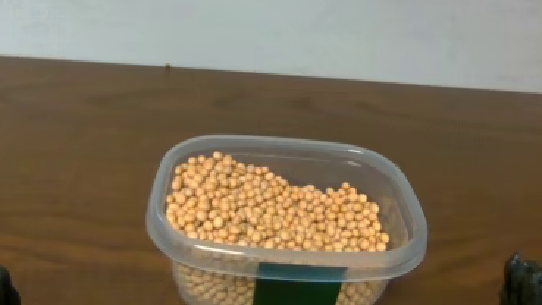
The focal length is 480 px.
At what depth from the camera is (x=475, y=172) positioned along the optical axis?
0.47 metres

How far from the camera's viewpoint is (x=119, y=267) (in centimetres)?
31.8

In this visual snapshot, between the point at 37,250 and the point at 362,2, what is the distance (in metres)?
0.45

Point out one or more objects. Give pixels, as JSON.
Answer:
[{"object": "clear plastic tub", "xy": [181, 257]}]

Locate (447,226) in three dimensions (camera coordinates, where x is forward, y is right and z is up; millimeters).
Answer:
(396, 143, -61)

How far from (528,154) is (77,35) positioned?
0.54 m

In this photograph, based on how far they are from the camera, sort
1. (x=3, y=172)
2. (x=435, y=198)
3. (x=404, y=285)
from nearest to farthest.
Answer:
1. (x=404, y=285)
2. (x=3, y=172)
3. (x=435, y=198)

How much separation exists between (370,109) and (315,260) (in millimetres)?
354

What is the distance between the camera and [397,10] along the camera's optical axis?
23.37 inches

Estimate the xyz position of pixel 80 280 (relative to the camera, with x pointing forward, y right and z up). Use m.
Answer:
(0.306, -0.125, -0.084)

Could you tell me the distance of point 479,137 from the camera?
1.756 feet

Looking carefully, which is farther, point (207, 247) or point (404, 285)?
point (404, 285)

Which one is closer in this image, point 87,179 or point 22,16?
point 87,179

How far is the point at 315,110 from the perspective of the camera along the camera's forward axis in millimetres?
549

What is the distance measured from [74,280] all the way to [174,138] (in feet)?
0.62

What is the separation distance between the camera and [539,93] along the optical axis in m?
0.67

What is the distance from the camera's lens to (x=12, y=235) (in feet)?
1.09

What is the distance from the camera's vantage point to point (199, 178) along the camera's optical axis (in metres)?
0.30
